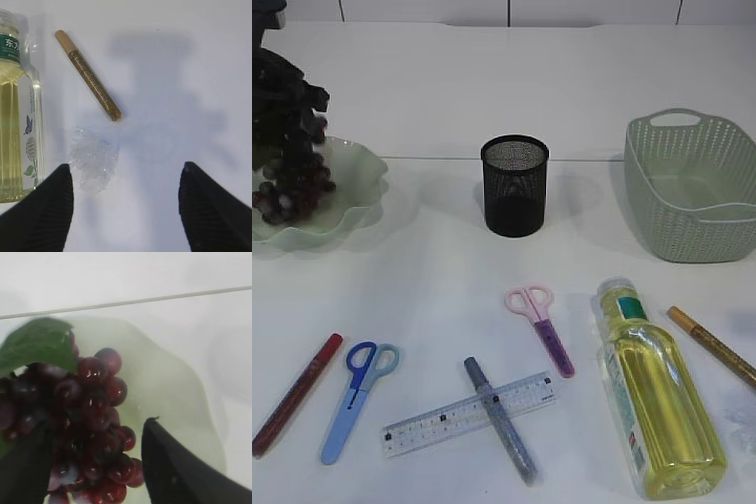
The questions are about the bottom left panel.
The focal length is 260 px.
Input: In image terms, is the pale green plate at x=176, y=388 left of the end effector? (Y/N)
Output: N
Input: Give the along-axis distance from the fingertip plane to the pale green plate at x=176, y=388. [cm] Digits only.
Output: 13.6
